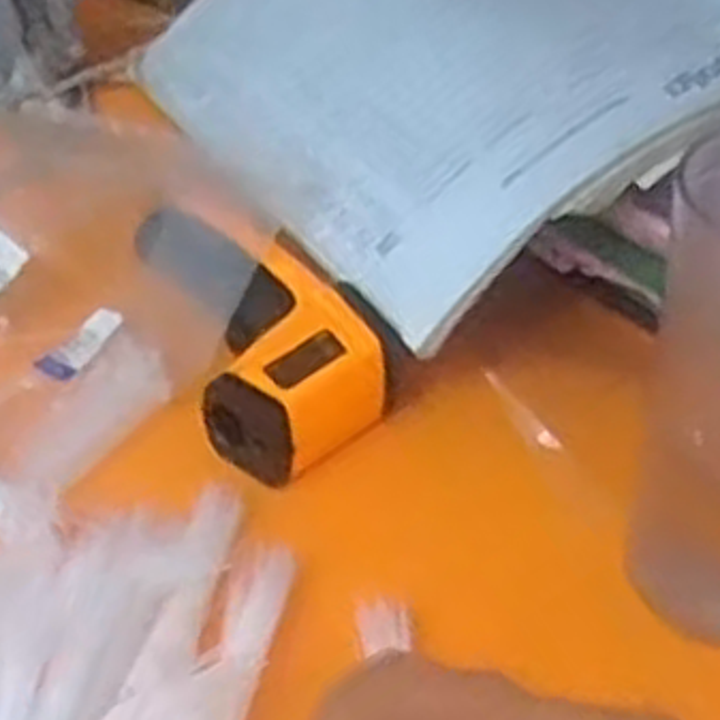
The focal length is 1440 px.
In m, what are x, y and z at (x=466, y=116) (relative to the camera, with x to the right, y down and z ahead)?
(0.041, -0.094, 0.569)

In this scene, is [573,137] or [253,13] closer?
[573,137]

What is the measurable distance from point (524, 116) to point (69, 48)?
27.0 centimetres

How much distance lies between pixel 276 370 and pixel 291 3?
0.239m

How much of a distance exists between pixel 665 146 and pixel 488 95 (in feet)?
0.249

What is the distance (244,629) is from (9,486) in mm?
105

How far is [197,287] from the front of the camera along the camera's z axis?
1.865 feet

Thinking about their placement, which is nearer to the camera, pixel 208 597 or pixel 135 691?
pixel 135 691

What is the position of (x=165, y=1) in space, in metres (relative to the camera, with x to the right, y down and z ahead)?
(-0.102, -0.187, 0.757)

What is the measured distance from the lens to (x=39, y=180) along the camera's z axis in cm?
61.2

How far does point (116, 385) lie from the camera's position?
54.2 centimetres

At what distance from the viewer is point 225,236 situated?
57.9 cm

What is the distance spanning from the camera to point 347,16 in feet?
2.138

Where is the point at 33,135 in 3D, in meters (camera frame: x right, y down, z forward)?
(-0.142, -0.098, 0.626)

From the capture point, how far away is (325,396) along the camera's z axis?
504mm

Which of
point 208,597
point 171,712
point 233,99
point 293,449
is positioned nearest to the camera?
point 171,712

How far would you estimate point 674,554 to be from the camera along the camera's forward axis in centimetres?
47.2

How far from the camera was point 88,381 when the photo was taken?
54.4 cm

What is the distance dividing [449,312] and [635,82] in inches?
4.50

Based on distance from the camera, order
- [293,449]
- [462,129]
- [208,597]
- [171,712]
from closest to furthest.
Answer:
[171,712] → [208,597] → [293,449] → [462,129]

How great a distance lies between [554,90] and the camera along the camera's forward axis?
558 millimetres

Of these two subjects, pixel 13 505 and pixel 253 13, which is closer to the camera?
pixel 13 505

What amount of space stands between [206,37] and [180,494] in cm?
29.1
